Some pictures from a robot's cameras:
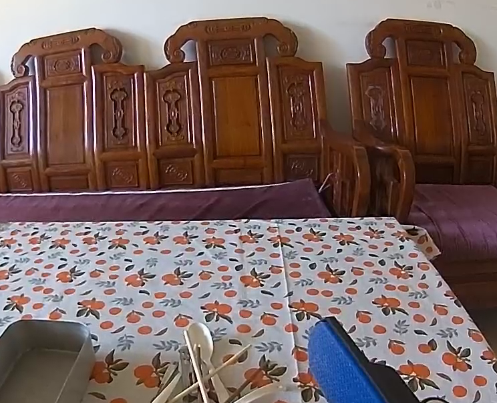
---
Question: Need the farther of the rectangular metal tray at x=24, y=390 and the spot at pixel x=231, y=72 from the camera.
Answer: The more distant is the spot at pixel x=231, y=72.

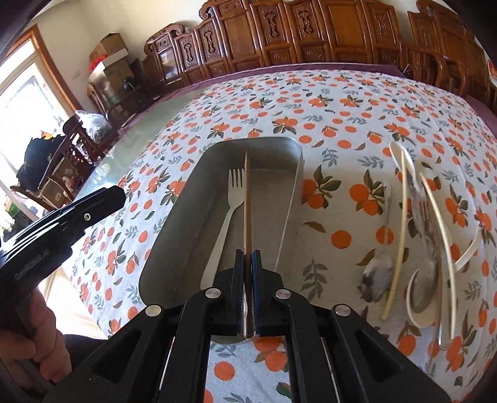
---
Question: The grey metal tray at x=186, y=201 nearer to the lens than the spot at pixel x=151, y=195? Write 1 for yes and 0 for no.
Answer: 1

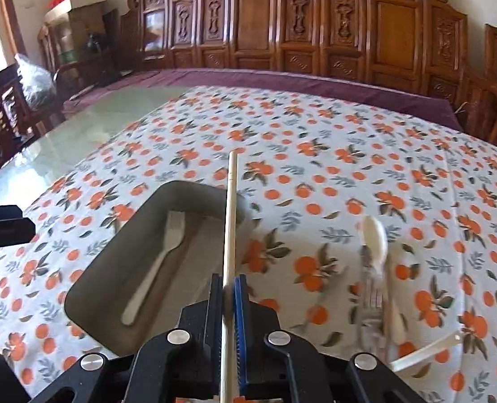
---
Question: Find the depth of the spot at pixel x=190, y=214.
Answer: The camera is 0.36 m from the spot at pixel x=190, y=214.

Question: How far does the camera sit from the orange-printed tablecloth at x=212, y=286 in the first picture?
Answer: Somewhere near 0.69 m.

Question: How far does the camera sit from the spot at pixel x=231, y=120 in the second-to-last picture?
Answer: The spot at pixel x=231, y=120 in the second-to-last picture sits about 0.38 m away.

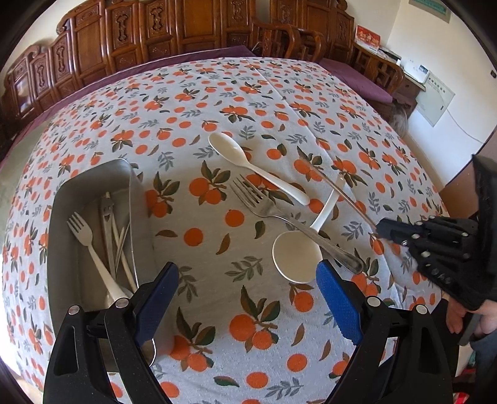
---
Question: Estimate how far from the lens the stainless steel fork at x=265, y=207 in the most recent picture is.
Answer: Looks like 0.22 m.

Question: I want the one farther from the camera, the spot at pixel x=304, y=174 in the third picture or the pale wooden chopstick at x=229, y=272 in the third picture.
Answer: I'd go with the spot at pixel x=304, y=174 in the third picture.

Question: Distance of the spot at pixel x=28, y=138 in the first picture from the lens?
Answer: Maybe 1.58 m.

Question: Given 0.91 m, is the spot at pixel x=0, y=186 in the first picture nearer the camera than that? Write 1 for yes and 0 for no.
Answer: 0

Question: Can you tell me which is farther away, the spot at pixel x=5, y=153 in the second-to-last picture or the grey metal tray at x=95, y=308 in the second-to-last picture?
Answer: That would be the spot at pixel x=5, y=153 in the second-to-last picture.

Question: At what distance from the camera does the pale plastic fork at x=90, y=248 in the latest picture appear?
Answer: Around 0.16 m.

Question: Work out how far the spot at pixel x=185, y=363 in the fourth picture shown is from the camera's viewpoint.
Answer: Approximately 0.13 m.

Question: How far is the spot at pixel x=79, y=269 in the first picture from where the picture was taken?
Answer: I'd say 0.74 m.

